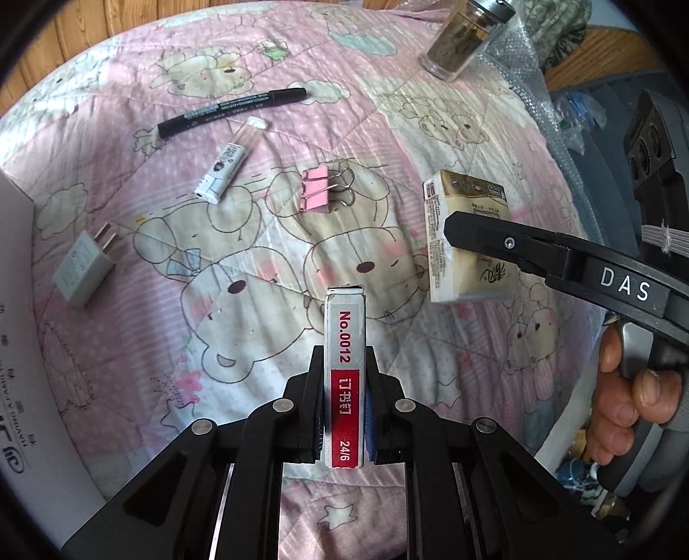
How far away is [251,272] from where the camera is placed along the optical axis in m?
0.16

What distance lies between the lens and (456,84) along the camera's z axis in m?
0.30

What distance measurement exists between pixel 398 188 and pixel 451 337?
129mm

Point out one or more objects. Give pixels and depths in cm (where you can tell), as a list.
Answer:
- small grey wall plug adapter [85, 269]
- black marker pen [233, 111]: 17.2 cm
- pink cartoon-print quilt [258, 129]: 17.9 cm
- narrow white-and-red staple box [345, 374]: 8.8 cm
- white tube-shaped stick [229, 165]: 15.9 cm

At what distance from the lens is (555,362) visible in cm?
23.7

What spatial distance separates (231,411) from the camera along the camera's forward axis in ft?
0.45

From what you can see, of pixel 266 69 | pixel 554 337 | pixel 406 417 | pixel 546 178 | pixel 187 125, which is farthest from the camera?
pixel 546 178

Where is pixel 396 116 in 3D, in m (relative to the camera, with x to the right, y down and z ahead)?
(0.058, -0.175, 0.231)

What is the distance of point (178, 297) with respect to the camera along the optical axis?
0.463ft

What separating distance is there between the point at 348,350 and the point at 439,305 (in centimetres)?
12.9

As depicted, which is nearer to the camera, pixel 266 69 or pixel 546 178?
pixel 266 69

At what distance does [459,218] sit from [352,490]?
0.606ft

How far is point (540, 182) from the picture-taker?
1.024 ft

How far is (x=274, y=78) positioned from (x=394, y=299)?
23.9 cm

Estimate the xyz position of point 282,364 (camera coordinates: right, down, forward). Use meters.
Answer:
(-0.035, 0.048, 0.152)

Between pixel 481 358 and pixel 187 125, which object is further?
pixel 481 358

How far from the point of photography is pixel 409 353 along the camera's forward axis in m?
0.18

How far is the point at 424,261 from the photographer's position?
0.655ft
